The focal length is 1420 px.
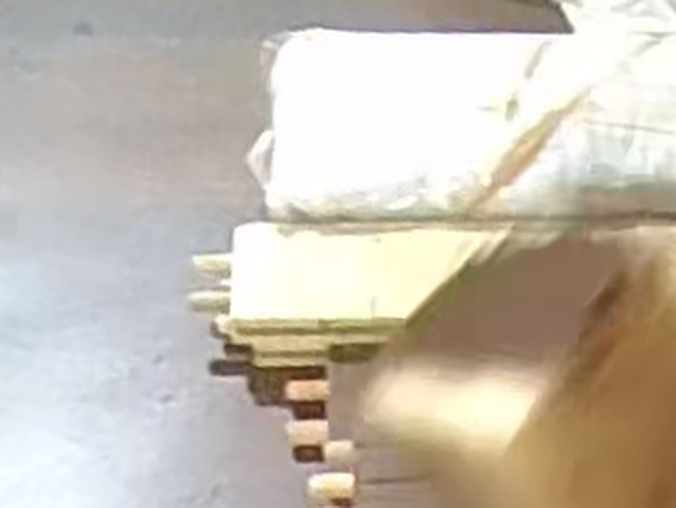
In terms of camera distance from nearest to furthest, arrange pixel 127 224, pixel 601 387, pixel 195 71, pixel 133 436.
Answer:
pixel 601 387, pixel 133 436, pixel 127 224, pixel 195 71

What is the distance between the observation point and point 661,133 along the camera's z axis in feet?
1.996

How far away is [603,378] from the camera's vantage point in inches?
9.41

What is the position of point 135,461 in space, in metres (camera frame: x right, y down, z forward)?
(-0.078, 0.081, 0.564)

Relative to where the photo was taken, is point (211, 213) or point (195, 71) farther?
point (195, 71)

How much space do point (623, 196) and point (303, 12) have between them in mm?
234

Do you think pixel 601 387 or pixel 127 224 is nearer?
pixel 601 387

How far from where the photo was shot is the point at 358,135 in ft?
1.999

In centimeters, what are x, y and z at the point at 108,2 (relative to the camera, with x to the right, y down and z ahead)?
(-11.7, -13.0, 75.8)

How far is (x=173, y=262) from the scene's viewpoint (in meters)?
0.636

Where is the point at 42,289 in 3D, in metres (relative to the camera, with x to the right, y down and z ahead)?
(-0.125, 0.015, 0.626)

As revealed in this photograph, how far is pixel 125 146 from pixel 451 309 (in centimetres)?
44.5

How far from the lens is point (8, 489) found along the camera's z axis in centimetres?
55.6

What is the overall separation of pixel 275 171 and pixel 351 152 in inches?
1.31

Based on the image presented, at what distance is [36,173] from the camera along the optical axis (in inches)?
26.48

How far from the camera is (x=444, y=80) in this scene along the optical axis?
24.42 inches

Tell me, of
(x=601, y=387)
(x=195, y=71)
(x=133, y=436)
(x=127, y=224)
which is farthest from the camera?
(x=195, y=71)

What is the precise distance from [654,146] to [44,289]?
0.882ft

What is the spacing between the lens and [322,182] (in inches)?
23.70

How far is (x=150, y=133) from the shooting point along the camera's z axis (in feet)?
2.267

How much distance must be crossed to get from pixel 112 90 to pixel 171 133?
4.1 centimetres

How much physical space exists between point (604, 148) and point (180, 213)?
0.193 metres

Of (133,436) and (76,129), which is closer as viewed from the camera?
(133,436)
